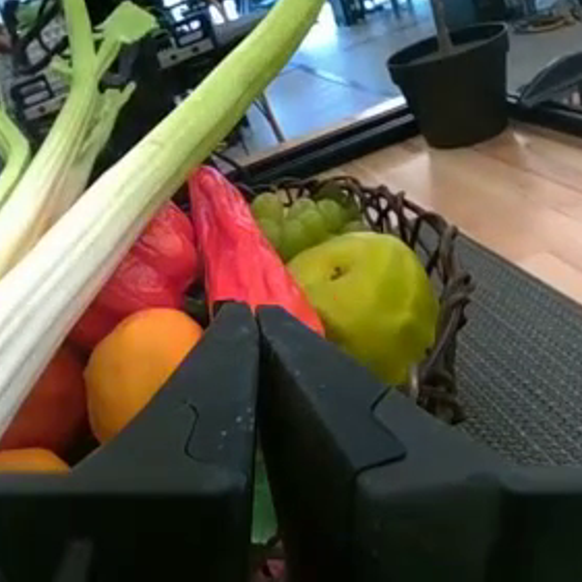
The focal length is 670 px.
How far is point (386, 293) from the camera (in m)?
0.26
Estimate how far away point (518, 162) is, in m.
0.60
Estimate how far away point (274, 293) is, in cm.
24.0
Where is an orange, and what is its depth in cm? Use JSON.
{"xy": [139, 367], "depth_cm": 23.5}
